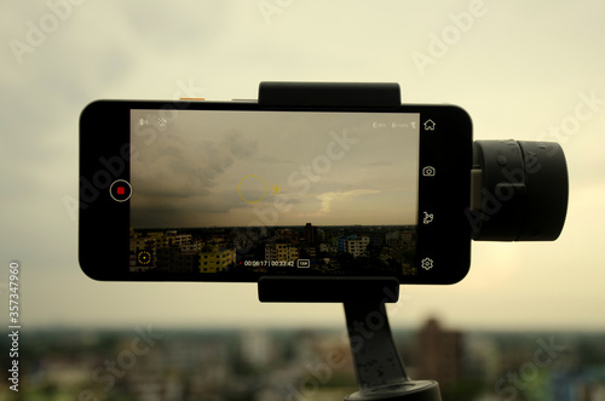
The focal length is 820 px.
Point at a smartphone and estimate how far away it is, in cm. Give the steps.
Location: (275, 192)
Edges: (82, 192), (467, 195)
Size in pixels = √((467 - 82)² + (195 - 192)²) = 385 px
Real size ≈ 15.5 cm
Distance = focal length × real size / size in pixels = 820 × 15.5 / 385 = 33.0 cm
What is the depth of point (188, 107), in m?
0.332
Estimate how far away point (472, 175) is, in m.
0.327
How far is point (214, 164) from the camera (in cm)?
33.1
